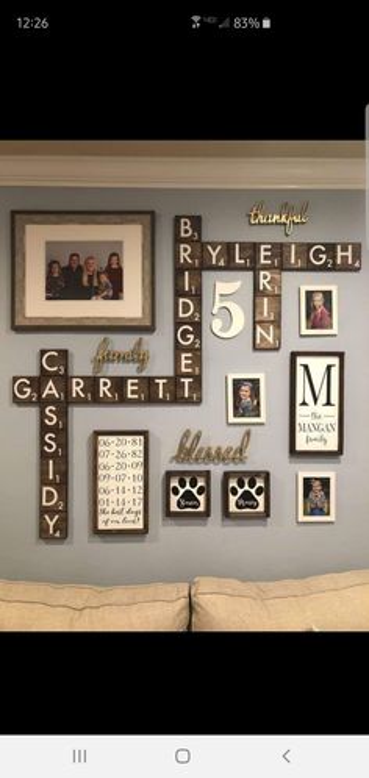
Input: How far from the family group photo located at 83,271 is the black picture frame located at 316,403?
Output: My estimate is 1.13 m.
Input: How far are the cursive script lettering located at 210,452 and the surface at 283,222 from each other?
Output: Approximately 1.02 m.
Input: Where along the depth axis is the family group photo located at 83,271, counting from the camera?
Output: Estimated at 2.86 m.
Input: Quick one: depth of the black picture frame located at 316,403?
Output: That's 2.94 m.
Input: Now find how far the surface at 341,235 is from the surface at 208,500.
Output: Close to 1.26 m.
